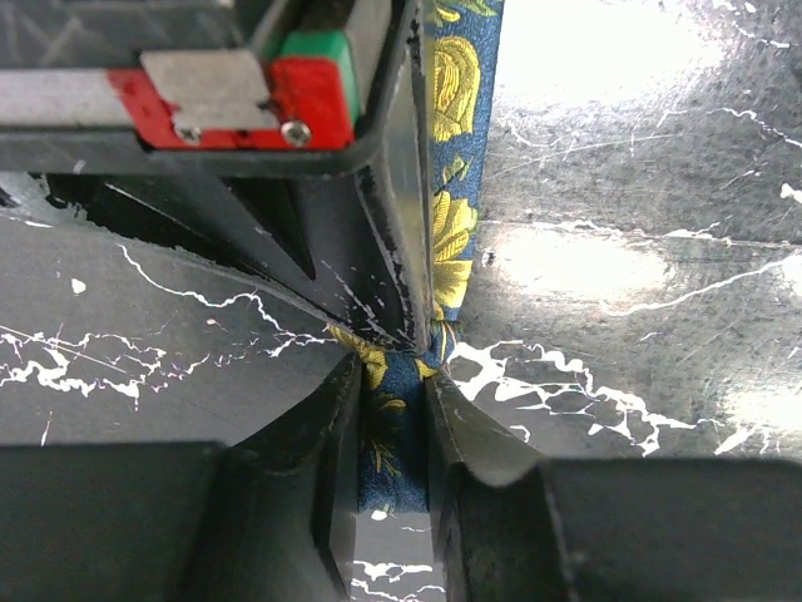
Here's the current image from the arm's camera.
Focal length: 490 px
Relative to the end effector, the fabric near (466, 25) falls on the right.
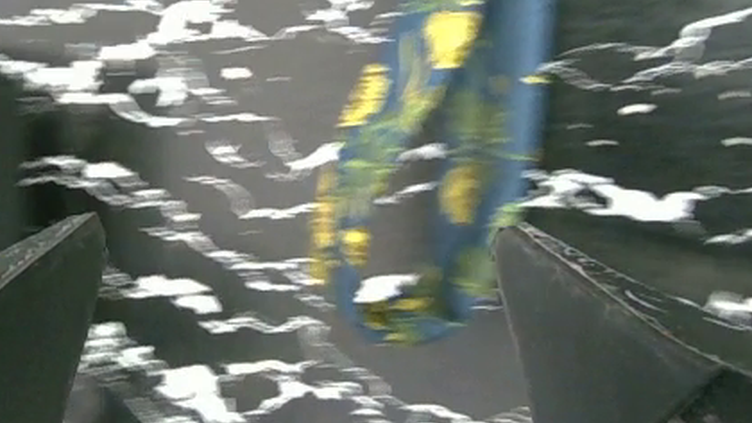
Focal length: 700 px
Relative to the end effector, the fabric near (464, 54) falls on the right.
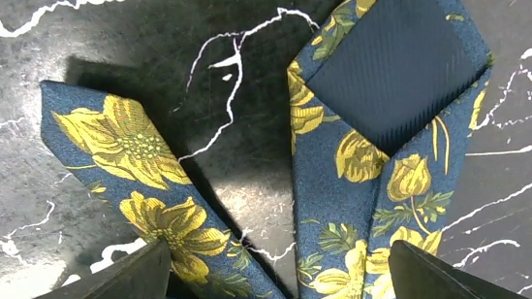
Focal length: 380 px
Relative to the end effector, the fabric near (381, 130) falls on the right.
